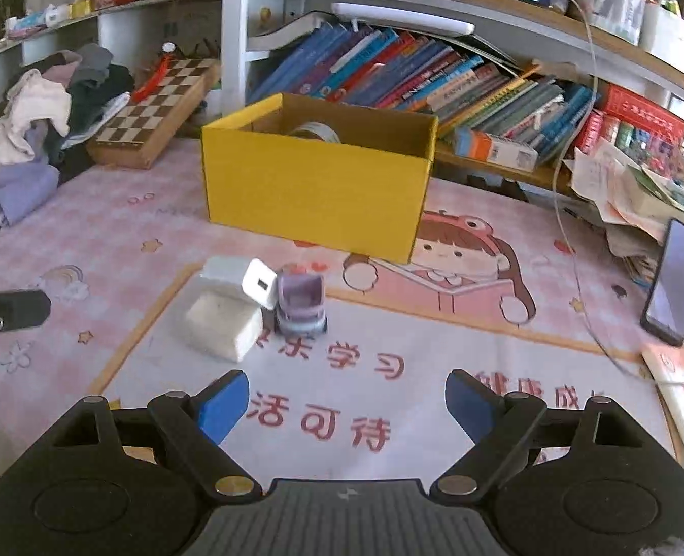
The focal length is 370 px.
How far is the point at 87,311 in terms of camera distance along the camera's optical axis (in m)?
0.297

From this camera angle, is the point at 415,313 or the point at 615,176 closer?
the point at 415,313

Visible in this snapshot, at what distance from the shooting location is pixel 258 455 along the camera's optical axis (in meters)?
0.220

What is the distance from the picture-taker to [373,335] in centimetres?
31.5

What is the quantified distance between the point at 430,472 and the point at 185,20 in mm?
1115

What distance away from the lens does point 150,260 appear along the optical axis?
0.365m

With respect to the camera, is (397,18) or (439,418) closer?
(439,418)

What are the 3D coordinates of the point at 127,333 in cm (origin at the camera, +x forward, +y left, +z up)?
(28.5, 18.3, -4.7)

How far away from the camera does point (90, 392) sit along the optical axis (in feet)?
0.765

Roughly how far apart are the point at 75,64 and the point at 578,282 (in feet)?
3.085

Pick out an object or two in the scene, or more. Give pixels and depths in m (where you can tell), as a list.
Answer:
- yellow cardboard box (315, 191): 0.371 m
- small purple toy (301, 303): 0.295 m
- phone (675, 280)
- white charger block (244, 280): 0.261 m
- white tissue pack (221, 326): 0.269 m
- chessboard (155, 105): 0.562 m

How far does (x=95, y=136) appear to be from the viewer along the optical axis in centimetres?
53.9

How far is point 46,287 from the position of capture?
31.4 centimetres

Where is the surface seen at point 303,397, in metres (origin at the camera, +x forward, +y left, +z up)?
(0.260, 0.028, -0.085)

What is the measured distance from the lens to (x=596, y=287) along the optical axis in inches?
15.96

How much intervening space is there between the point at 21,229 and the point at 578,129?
92.7 centimetres

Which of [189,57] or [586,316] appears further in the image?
[189,57]

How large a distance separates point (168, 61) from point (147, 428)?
0.753m
